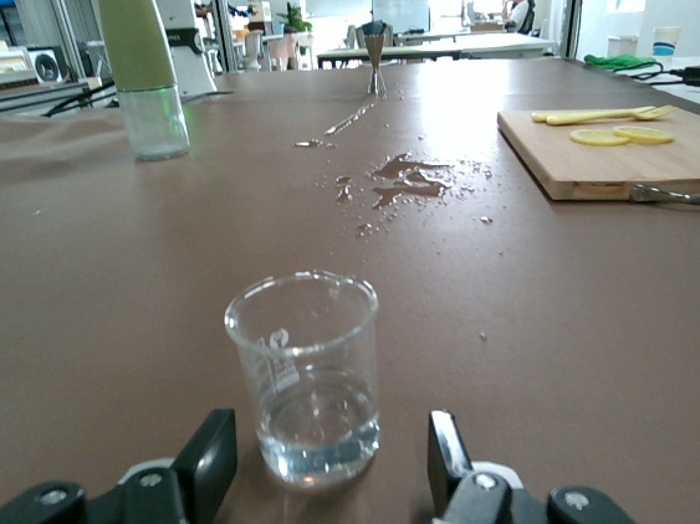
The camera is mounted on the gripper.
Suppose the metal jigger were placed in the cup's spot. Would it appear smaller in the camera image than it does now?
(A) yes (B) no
B

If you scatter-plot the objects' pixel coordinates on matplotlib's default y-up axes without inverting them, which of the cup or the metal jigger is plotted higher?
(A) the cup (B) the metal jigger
A

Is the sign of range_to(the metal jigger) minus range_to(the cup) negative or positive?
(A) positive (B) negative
A

